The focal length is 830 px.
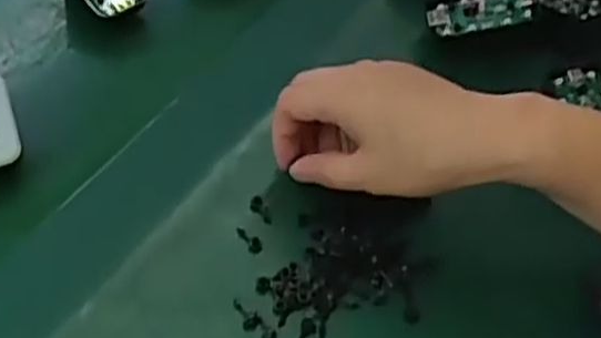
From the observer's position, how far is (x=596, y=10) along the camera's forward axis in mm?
523

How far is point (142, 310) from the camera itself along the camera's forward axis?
0.41 meters

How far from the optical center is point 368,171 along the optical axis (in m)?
0.41

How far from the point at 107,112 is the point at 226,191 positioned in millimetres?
106

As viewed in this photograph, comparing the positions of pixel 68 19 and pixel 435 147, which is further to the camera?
pixel 68 19

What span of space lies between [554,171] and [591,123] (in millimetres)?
32

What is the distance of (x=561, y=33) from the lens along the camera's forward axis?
0.52 meters

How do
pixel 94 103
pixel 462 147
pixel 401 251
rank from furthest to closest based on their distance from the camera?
pixel 94 103 > pixel 401 251 > pixel 462 147

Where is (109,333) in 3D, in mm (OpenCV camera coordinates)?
(-92, 79, 397)

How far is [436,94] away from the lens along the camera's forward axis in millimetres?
407

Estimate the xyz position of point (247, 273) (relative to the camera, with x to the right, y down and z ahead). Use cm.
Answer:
(-2.7, 5.4, 42.8)

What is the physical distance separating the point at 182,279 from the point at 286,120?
98 millimetres

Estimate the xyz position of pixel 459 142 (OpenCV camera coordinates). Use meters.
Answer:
(0.074, -0.013, 0.394)

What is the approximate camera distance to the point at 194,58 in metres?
0.57

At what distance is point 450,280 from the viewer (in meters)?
0.43

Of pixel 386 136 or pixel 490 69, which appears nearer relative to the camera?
pixel 386 136

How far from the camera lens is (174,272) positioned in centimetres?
42.2

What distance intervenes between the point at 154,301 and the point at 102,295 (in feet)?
0.09

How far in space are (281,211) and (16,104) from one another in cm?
15.9

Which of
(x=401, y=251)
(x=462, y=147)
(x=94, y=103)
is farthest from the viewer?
(x=94, y=103)

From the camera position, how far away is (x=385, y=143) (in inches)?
15.77

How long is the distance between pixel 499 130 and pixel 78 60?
267 mm
